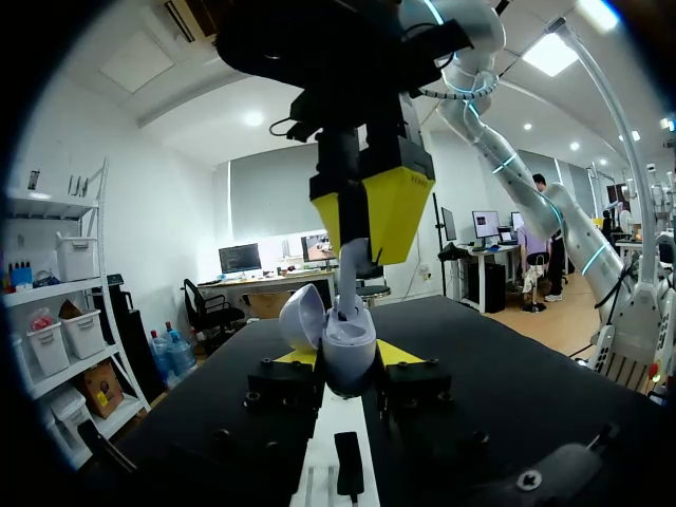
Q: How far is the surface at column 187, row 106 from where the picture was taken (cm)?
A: 132.7cm
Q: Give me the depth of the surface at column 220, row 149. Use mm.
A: 2357mm
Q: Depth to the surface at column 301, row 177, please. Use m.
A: 2.798m
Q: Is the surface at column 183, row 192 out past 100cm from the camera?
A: Yes
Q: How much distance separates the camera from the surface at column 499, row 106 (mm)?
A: 1840mm
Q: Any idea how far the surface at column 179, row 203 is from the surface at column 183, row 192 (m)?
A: 0.172m
